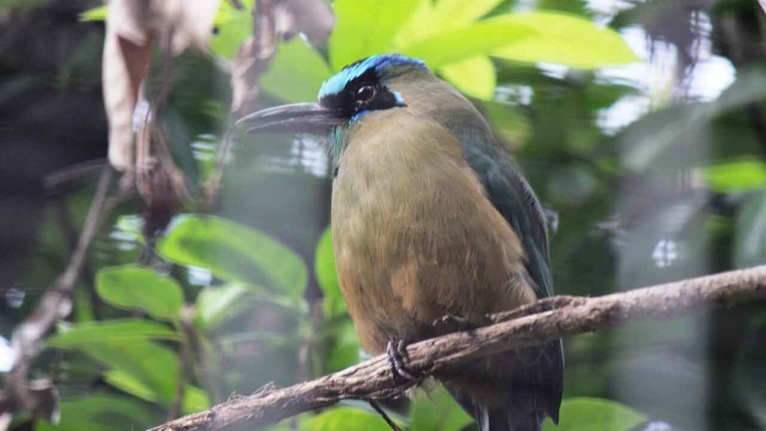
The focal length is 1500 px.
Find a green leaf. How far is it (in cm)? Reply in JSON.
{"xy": [527, 42], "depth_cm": 65.6}
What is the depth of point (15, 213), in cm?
70.8
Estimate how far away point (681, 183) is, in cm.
69.8
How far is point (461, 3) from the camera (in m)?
0.66
